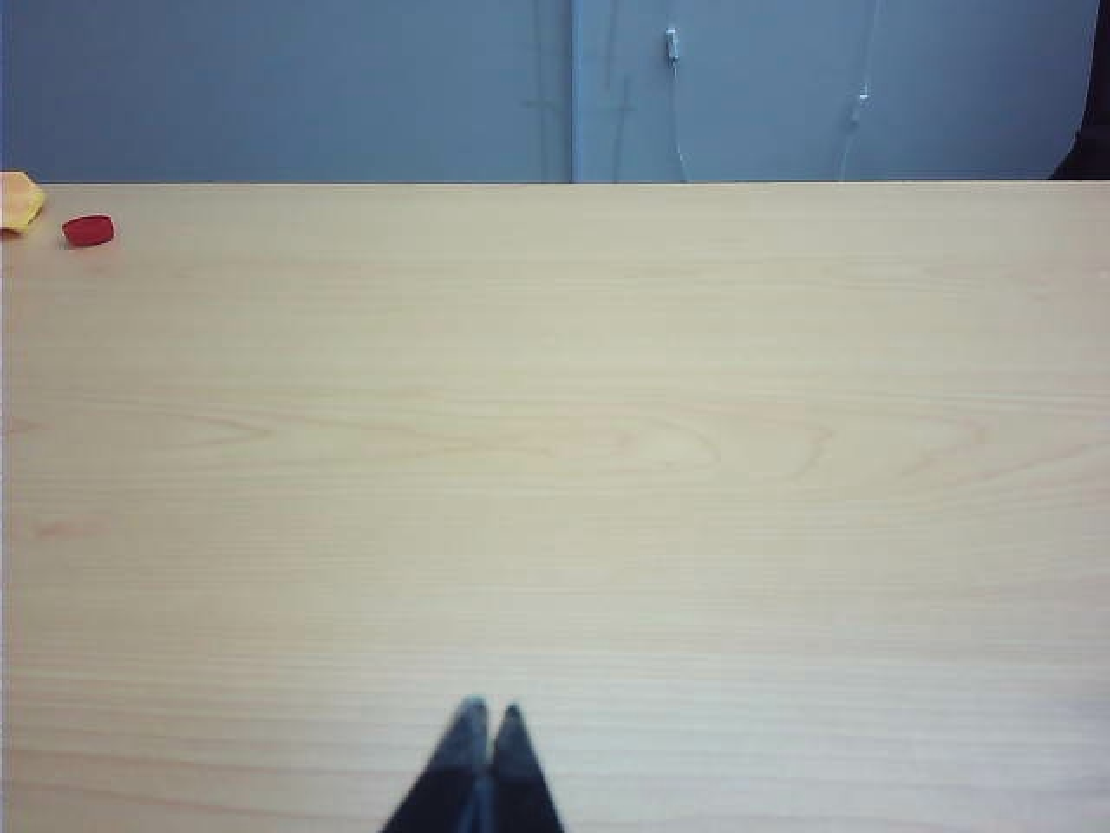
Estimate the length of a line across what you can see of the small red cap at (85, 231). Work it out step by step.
Physical size ≈ 3.6 cm
Edges: (63, 234), (114, 228)
Size in the image = √((114 − 63)² + (234 − 228)²) = 51 px
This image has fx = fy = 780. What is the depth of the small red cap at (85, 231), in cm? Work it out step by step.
Distance from the camera = focal length × physical size / size in the image = 780 × 3.6 / 51 = 55.1 cm
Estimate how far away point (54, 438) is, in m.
0.38
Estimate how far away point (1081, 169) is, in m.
1.34
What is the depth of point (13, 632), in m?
0.28
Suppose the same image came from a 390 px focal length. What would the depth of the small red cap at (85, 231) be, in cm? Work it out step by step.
Distance from the camera = focal length × physical size / size in the image = 390 × 3.6 / 51 = 27.5 cm
